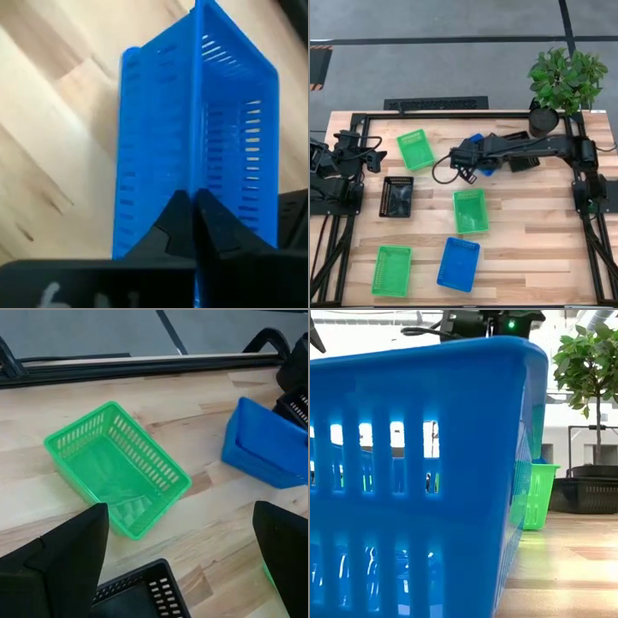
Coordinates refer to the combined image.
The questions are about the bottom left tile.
From the end effector fingertips to the blue basket at <269, 446> it is 35.7 cm.
